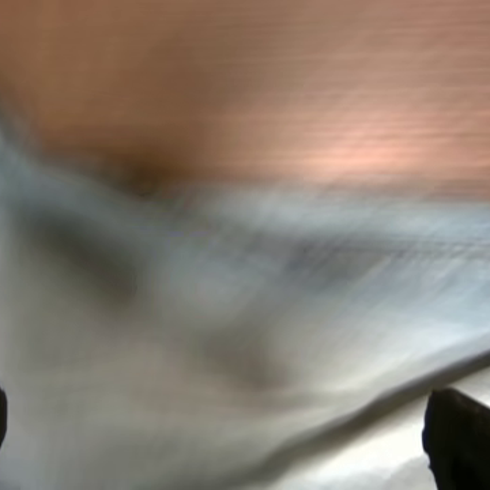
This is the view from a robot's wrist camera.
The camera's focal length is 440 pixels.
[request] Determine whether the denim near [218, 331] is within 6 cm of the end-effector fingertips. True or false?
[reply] False.
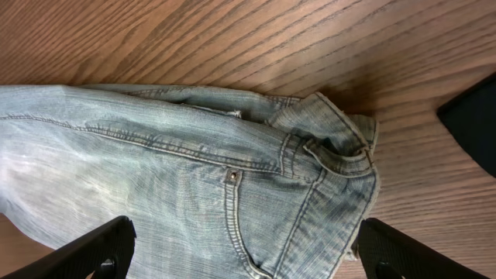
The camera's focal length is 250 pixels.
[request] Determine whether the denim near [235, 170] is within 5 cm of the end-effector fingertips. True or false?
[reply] False.
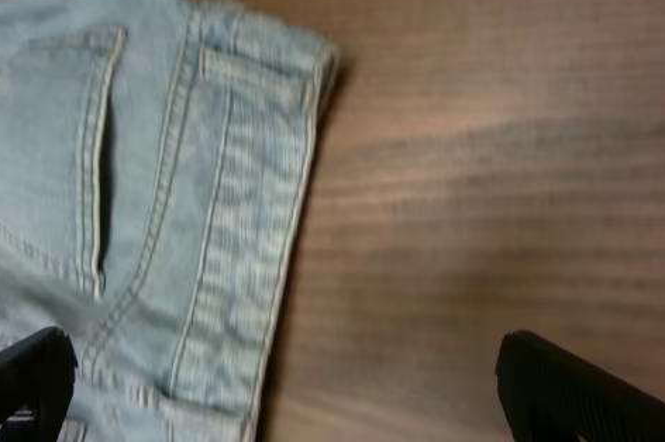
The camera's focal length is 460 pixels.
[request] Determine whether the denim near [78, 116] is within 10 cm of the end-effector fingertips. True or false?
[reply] False.
